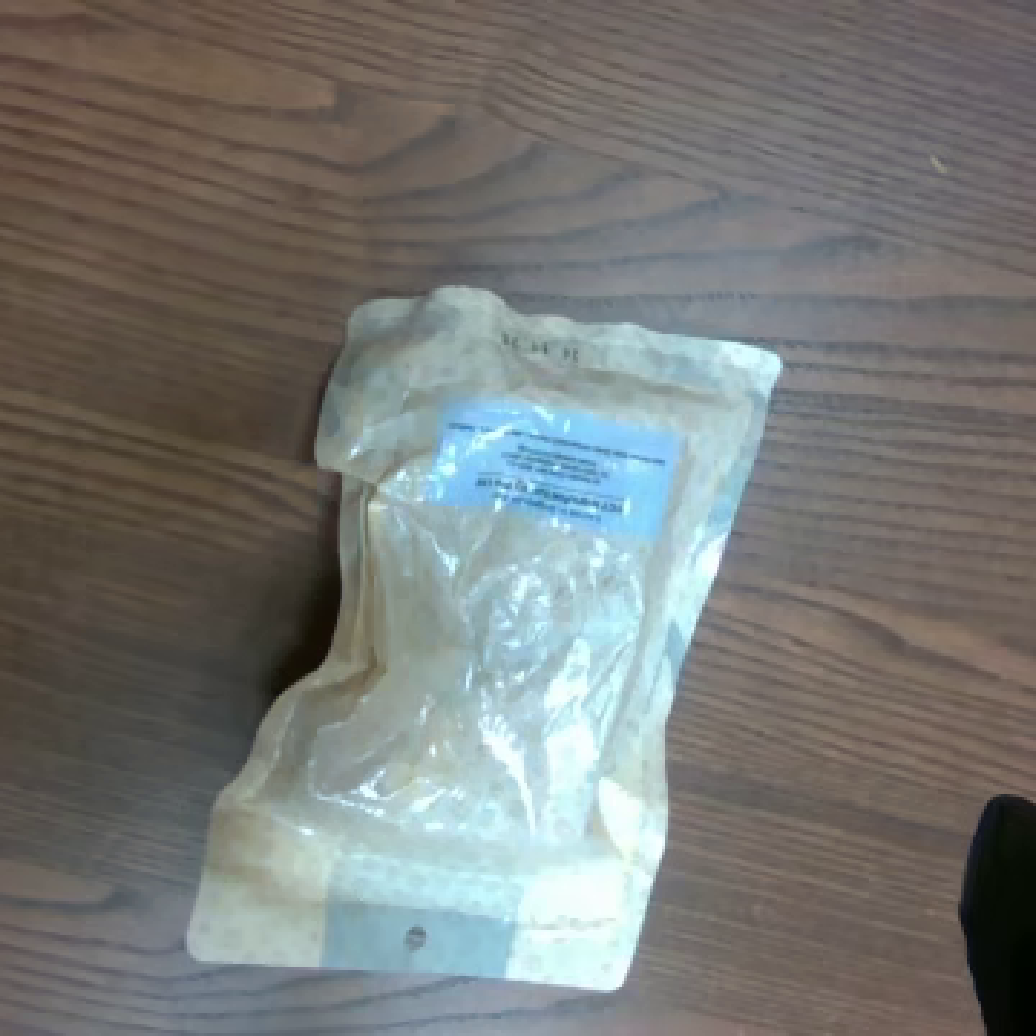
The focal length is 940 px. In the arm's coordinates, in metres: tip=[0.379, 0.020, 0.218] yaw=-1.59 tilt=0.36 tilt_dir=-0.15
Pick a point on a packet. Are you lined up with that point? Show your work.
Packet: pixel (438, 815)
Where the gripper would land: (425, 571)
Gap right in the image ≈ 0.004 m
Gap up in the image ≈ -0.077 m
Image right, in the arm's axes = (cos(yaw), sin(yaw)) = (cos(-1.59), sin(-1.59)) = (-0.019, -1.000)
Image up, in the arm's axes = (-sin(yaw), cos(yaw)) = (1.000, -0.019)
Move = gap right × image right + gap up × image up = 0.004 × (-0.019, -1.000) + (-0.077) × (1.000, -0.019) = (-0.077, -0.003) m
Goal = tip + move = (0.379, 0.020) + (-0.077, -0.003) = (0.302, 0.017) m
Length of the move = √((-0.077)² + (-0.003)²) = 0.077 m
Lined up (within 0.02 m)? 0.077 ≥ 0.02, so no
